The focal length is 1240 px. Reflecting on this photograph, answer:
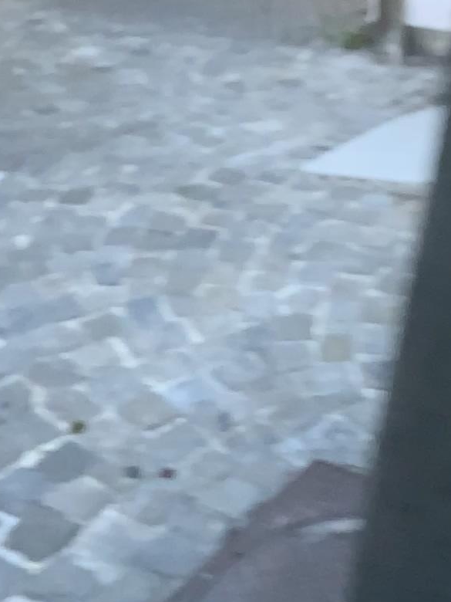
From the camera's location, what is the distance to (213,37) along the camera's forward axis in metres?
4.57

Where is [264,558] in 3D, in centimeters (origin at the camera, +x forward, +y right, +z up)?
(197, 6, -39)

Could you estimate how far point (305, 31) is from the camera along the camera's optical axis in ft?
15.0

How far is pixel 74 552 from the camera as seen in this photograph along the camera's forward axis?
1984mm

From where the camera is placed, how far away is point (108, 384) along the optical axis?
7.83ft

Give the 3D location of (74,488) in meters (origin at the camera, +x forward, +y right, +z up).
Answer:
(2.12, -0.25, -0.30)

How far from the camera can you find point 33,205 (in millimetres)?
3098

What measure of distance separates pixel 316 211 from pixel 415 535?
229 cm

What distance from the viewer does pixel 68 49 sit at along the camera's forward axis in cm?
449

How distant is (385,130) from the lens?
3410mm

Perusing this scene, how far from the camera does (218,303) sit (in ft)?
8.63

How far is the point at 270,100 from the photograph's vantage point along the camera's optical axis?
3.78m

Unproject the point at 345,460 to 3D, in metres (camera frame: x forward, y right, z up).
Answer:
(2.22, 0.21, -0.27)
